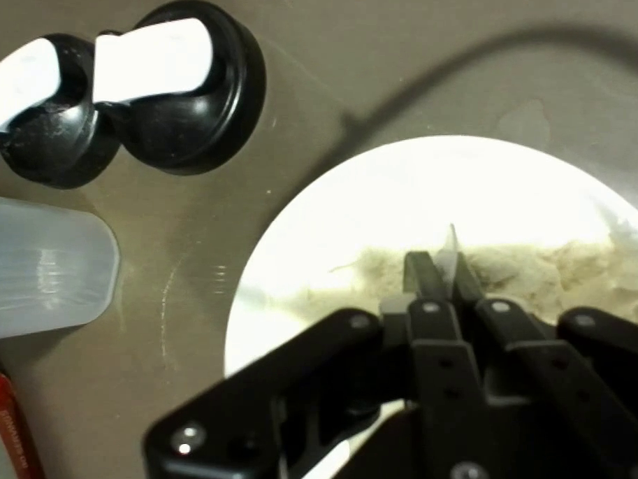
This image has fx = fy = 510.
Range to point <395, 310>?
0.135 m
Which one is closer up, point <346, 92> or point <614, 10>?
Point <614, 10>
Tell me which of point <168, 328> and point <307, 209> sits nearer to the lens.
Point <307, 209>
